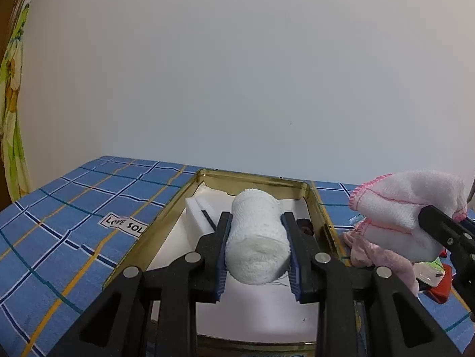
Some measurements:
Give me the depth of the rolled white bandage. Give it in centimeters. Return JSON. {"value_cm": 8.5}
Any idea how wide the rolled white bandage is (centimeters)? Return JSON. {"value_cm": 2.8}
What distance separates the gold tin tray from the camera (centimeters)? Return JSON. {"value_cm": 29.8}
Distance between the gold tin tray @ (315,198) and the rolled white bandage @ (257,244) please
Give it in centimeters. Return JSON. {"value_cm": 23.2}
